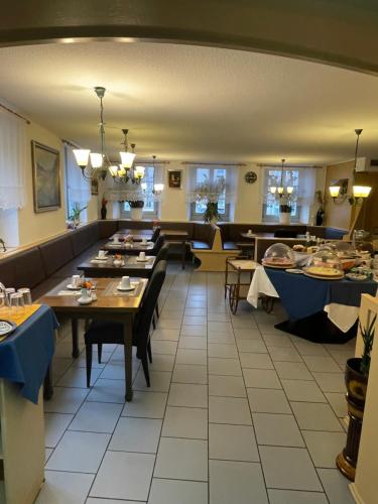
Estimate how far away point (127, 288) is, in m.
2.795
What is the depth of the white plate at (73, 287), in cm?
280.7
